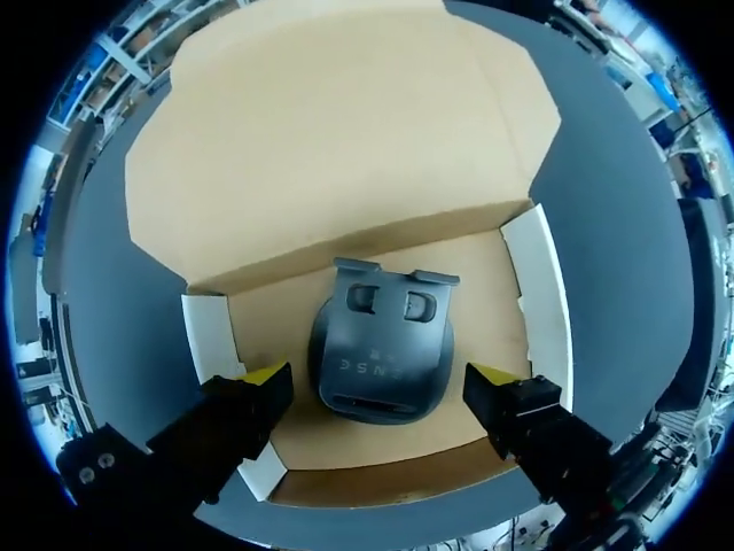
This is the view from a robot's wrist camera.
how much farther the spot at pixel x=545, y=328 is than the spot at pixel x=260, y=432: 5.3 cm.
spatial distance the spot at pixel x=328, y=180 to the spot at pixel x=260, y=432: 14.7 cm.
the spot at pixel x=299, y=217 camera depth: 14.8 cm.
depth to the spot at pixel x=328, y=180: 14.9 cm.
viewer distance to the spot at pixel x=298, y=232: 14.8 cm.
the spot at pixel x=218, y=175 depth (from camera): 15.3 cm.
